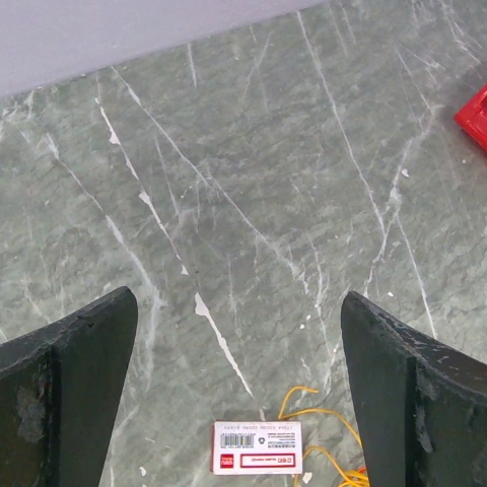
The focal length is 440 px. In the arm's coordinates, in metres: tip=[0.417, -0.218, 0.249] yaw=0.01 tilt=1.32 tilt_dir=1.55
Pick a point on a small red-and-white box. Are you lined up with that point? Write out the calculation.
Small red-and-white box: pixel (255, 446)
Where the gripper would land if lowered vertically: (209, 386)
Gap right in the picture: about 0.038 m
Gap up in the picture: about -0.046 m
Picture right, in the arm's axes = (cos(yaw), sin(yaw)) = (cos(0.01), sin(0.01)) = (1.000, 0.010)
Picture up, in the arm's axes = (-sin(yaw), cos(yaw)) = (-0.010, 1.000)
Move = gap right * picture right + gap up * picture up = 0.038 * (1.000, 0.010) + (-0.046) * (-0.010, 1.000) = (0.038, -0.046) m
Goal = tip + move = (0.417, -0.218) + (0.038, -0.046) = (0.455, -0.264) m
Length of the move = sqrt(0.038^2 + (-0.046)^2) = 0.060 m
Lined up (within 0.02 m)? 0.060 >= 0.02, so no
